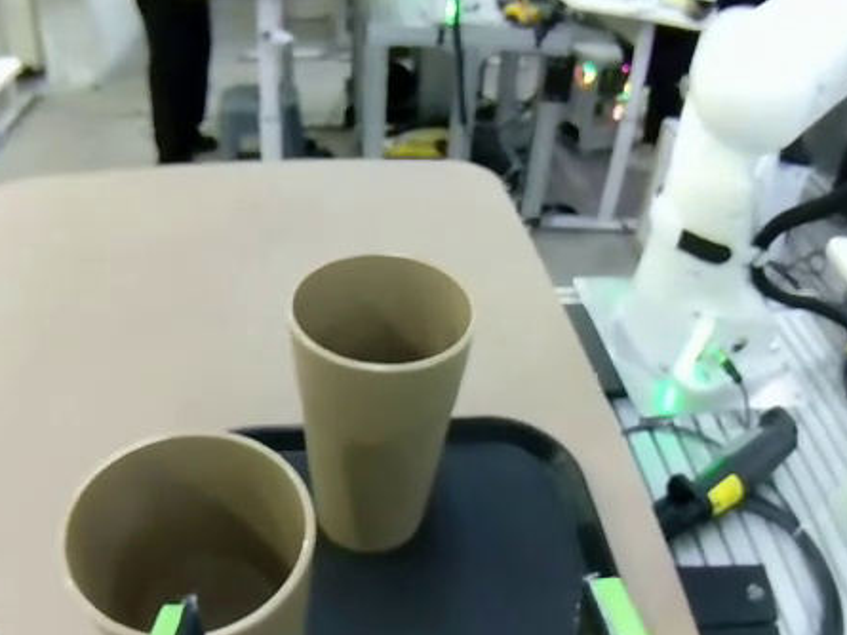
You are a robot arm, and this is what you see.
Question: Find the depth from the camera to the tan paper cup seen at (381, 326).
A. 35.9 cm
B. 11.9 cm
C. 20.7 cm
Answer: A

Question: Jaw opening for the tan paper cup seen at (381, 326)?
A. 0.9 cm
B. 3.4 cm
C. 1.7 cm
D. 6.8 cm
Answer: D

